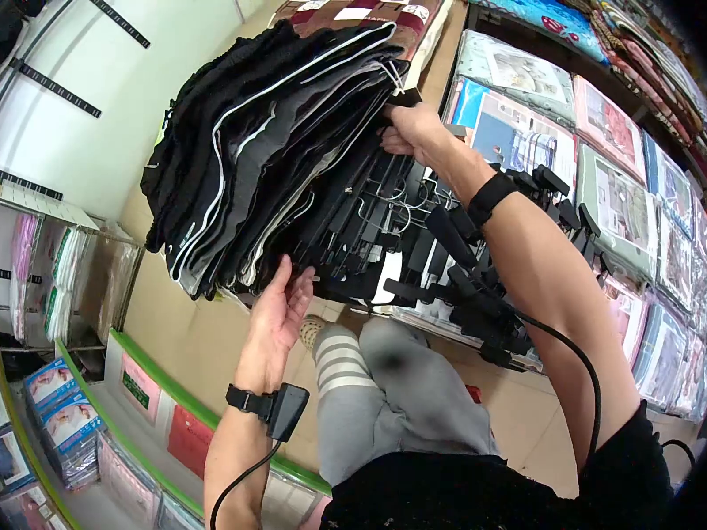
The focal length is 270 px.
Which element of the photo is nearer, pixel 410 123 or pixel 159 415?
pixel 410 123

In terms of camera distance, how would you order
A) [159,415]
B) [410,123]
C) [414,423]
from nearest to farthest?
[410,123] → [414,423] → [159,415]

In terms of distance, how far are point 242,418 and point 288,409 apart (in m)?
0.056

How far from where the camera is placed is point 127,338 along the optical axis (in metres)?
1.055

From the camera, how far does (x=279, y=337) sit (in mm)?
333

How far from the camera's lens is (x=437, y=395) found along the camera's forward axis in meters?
0.473

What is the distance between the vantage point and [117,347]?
3.262ft

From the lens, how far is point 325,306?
110.1 centimetres

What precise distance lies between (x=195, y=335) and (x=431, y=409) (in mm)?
1046

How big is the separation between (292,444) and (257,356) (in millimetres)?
893

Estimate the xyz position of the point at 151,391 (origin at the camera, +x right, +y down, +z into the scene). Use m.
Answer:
(-0.940, 0.612, 0.917)

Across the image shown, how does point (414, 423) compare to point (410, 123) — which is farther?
point (414, 423)

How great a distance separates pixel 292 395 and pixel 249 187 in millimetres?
233

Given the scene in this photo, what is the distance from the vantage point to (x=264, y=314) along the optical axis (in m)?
0.325

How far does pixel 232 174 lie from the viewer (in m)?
0.257

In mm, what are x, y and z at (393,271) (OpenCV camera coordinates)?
(68, 11, 456)

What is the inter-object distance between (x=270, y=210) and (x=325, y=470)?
1.660 ft

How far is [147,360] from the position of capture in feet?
3.315

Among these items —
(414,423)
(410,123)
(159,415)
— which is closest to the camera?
(410,123)

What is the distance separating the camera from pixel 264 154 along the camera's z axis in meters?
0.239

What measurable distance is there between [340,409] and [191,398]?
2.839ft

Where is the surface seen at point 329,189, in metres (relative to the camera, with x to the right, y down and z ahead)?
(-0.035, -0.111, 0.390)
